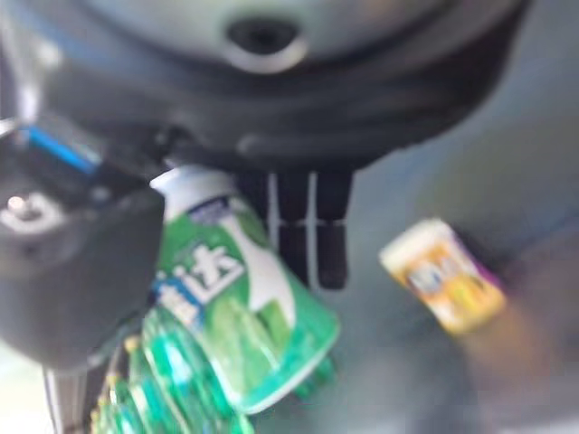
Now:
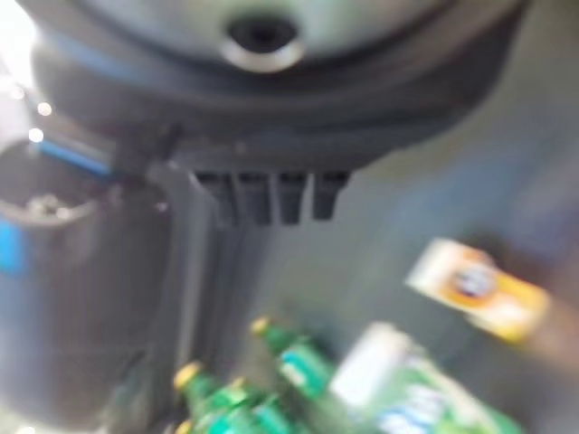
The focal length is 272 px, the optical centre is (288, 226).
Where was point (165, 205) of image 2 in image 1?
moved
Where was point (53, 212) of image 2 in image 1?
moved
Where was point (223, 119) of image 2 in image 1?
on the gripper
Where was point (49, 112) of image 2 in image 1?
moved
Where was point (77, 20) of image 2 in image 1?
on the gripper
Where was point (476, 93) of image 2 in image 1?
on the gripper
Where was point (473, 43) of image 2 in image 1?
on the gripper
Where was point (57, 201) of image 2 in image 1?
moved
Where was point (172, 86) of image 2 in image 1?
on the gripper
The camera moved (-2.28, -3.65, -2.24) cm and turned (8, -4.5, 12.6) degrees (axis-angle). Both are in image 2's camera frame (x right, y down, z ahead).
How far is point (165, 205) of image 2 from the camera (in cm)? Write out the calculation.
In image 1: it moved, so can't triangulate
Depth by eye ~ 9.7 cm
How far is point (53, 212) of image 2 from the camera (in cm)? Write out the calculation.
In image 1: it moved, so can't triangulate
Depth by eye ~ 7.4 cm
